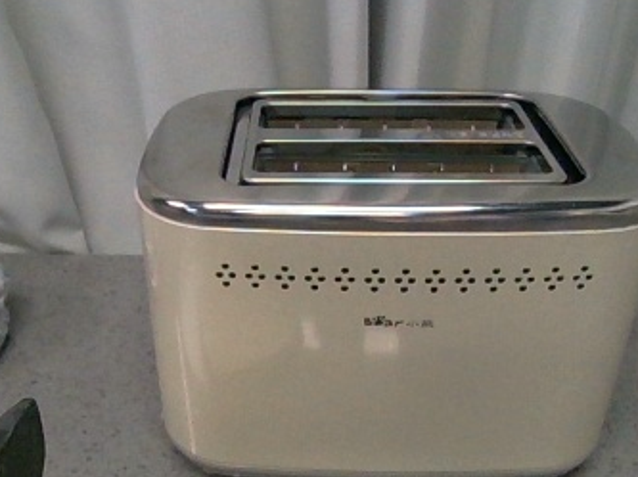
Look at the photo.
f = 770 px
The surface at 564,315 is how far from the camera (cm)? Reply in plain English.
Looking through the camera, the surface at 564,315 is about 35.6 centimeters away.

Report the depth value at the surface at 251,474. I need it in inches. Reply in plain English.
The distance between the lens and the surface at 251,474 is 16.1 inches.

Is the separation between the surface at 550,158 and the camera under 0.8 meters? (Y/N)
Y

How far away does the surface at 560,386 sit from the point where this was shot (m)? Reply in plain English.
The surface at 560,386 is at a depth of 0.379 meters.

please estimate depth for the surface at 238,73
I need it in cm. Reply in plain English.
The estimated depth of the surface at 238,73 from the camera is 55.9 centimeters.

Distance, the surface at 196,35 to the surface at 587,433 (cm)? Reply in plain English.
A string stretched from the surface at 196,35 to the surface at 587,433 would measure 35.9 centimeters.

